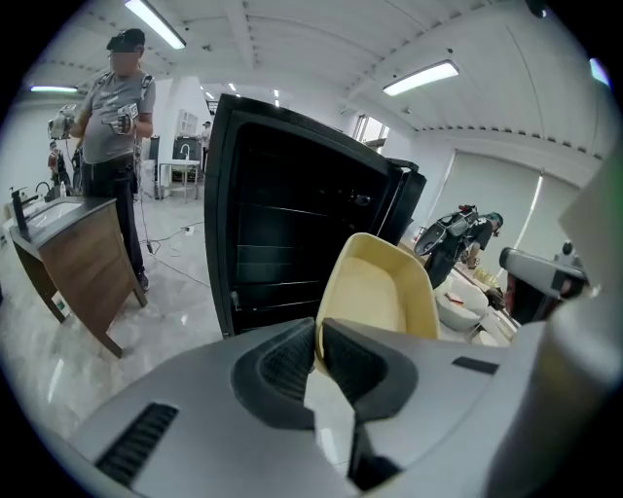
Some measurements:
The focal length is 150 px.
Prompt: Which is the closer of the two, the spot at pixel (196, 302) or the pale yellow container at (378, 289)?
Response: pale yellow container at (378, 289)

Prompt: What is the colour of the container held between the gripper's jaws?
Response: Pale yellow

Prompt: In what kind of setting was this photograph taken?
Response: An indoor workspace or laboratory

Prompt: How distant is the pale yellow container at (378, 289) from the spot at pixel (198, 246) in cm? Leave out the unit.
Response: 185.8

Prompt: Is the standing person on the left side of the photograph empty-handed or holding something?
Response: The person is holding equipment in the hands.

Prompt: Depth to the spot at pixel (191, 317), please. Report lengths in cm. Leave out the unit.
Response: 77.7

